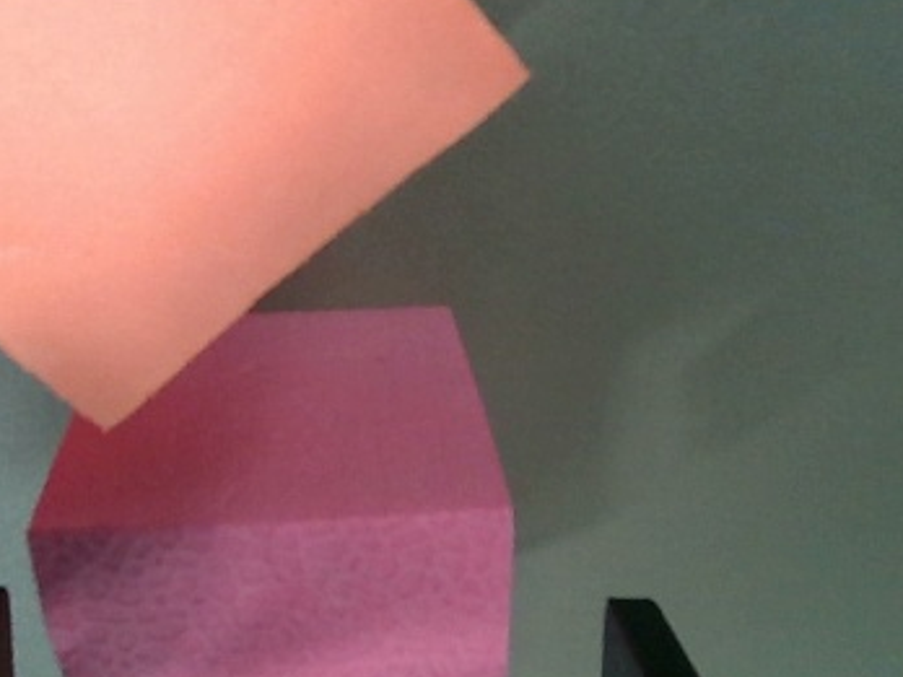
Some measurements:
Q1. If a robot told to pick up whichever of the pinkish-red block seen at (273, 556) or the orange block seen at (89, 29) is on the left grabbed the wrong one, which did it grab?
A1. The pinkish-red block

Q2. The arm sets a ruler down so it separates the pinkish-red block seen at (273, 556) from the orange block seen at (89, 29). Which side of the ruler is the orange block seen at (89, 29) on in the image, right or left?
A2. Left

